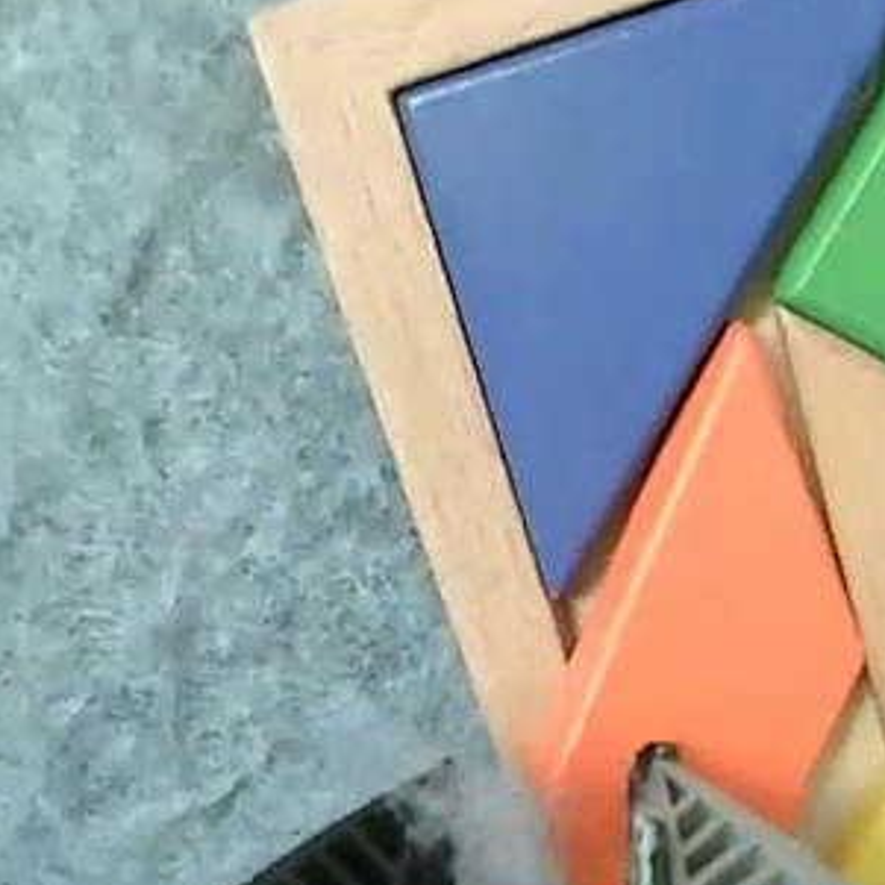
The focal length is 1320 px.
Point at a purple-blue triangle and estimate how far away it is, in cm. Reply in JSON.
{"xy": [610, 172], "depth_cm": 11.6}
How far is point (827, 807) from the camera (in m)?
0.14
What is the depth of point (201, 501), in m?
0.14
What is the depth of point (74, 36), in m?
0.12
